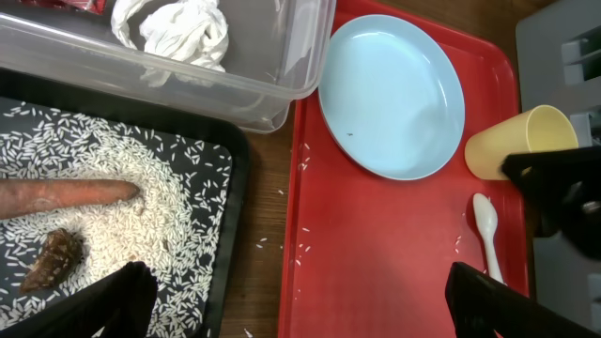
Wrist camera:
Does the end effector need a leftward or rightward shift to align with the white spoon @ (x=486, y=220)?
Right

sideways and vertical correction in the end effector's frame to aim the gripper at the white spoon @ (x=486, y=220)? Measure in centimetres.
Right by 21.9 cm; down by 13.7 cm

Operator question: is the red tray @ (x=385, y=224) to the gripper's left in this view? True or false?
False

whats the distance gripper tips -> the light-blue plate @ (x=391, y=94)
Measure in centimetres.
~29.4 cm

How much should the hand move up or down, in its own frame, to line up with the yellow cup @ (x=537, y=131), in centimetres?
Down by 3.2 cm

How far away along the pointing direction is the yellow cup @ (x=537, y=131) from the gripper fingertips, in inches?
~9.3 in

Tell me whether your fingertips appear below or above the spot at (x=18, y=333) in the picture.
Above

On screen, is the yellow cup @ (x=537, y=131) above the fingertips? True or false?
True

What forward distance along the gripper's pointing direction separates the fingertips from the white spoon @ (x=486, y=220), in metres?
~0.223 m

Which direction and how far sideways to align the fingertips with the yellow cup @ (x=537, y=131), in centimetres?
Right by 25.3 cm

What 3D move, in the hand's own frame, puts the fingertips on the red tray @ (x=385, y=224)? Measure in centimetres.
Right by 8.9 cm; down by 12.0 cm; forward by 19.1 cm

